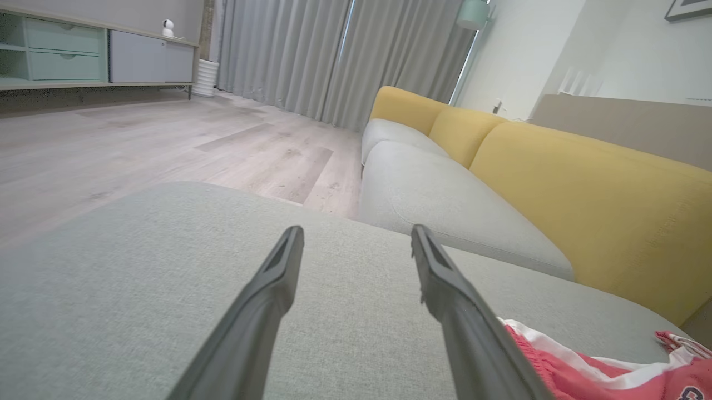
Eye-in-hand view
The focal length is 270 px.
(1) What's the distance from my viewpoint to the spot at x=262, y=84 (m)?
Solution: 3.537 m
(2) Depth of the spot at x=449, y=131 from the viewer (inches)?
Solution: 86.3 in
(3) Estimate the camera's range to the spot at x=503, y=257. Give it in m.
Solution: 0.691 m
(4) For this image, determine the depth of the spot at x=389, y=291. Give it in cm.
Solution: 32.8 cm
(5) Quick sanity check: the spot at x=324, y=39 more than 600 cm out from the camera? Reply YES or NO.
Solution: NO
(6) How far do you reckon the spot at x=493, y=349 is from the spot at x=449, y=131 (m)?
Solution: 2.352 m
